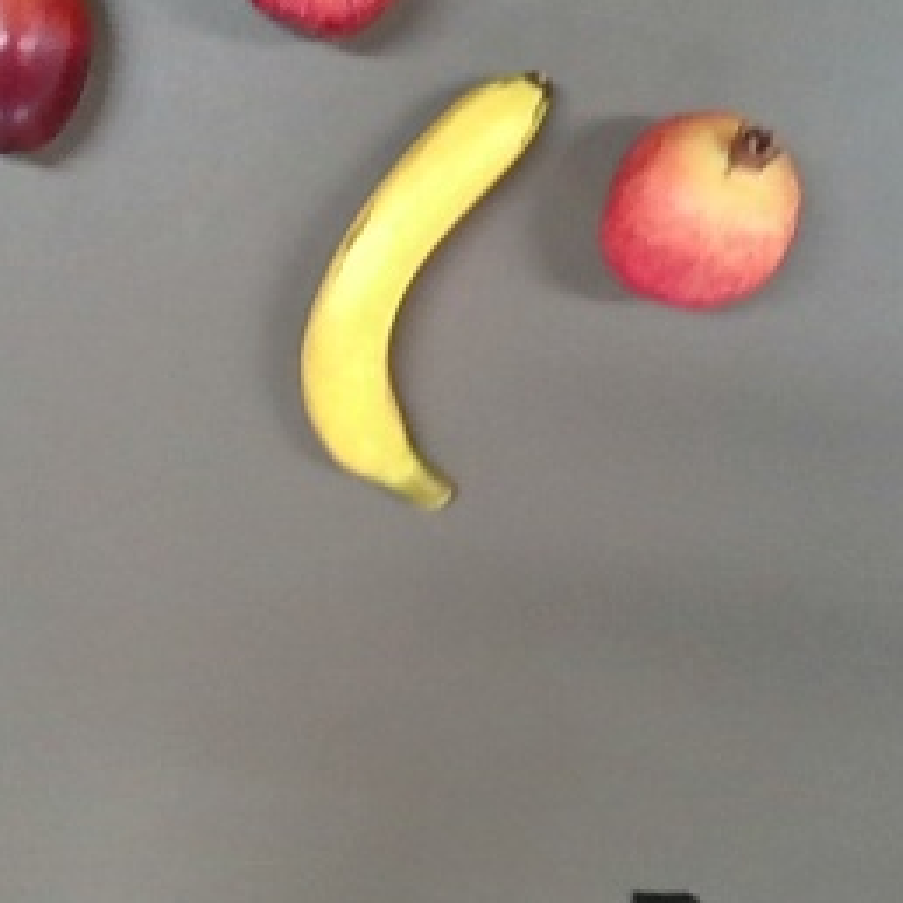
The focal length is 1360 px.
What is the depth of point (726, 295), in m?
0.546
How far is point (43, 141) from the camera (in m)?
0.569
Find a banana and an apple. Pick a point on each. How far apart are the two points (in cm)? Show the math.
Banana: pixel (491, 120), depth ≈ 55.7 cm
Apple: pixel (701, 204), depth ≈ 52.2 cm
Gap across the image ≈ 8.7 cm
Depth gap = 55.7 - 52.2 = 3.5 cm
Total distance = sqrt(gap across the image^2 + depth gap^2) = sqrt(8.7^2 + 3.5^2) = 9.4 cm
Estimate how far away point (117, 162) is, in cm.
60.3
